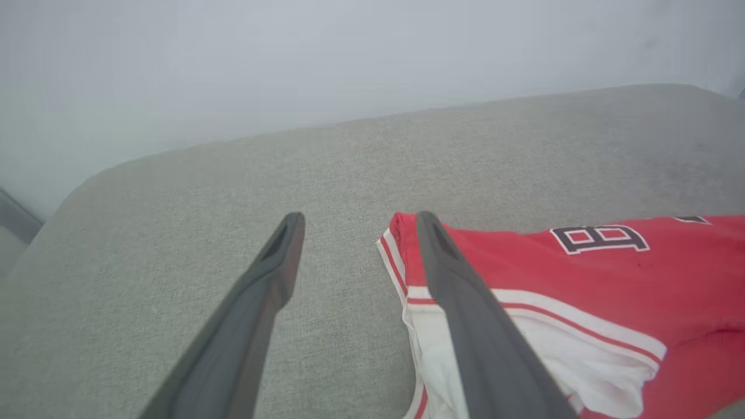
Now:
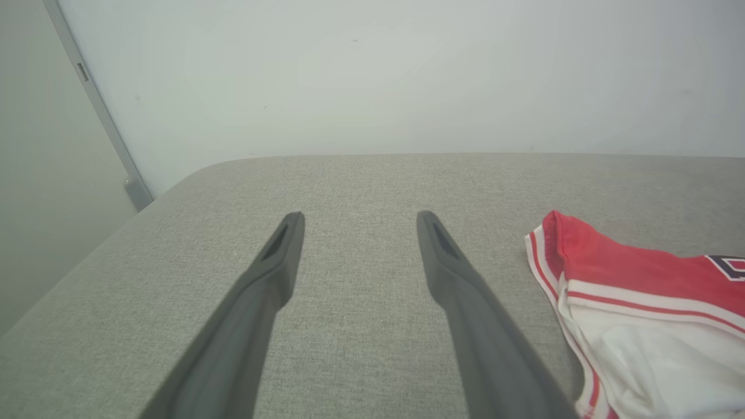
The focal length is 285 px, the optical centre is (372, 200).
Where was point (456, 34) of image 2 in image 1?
out of view
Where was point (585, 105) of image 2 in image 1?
[500, 46]
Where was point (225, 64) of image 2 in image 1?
[73, 39]
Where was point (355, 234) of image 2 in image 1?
hidden
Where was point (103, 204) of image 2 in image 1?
out of view
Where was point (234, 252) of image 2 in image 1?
[154, 308]
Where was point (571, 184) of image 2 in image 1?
[498, 146]
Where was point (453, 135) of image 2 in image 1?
[375, 92]
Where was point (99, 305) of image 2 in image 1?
out of view
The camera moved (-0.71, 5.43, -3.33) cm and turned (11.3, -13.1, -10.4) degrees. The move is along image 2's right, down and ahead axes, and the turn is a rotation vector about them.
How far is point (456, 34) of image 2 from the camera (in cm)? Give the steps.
Match in image 1: out of view, so can't triangulate
Depth ≈ 51.7 cm
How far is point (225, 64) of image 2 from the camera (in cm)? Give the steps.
Match in image 1: (73, 39)
Lens distortion: too large to triangulate
Depth ≈ 58.5 cm
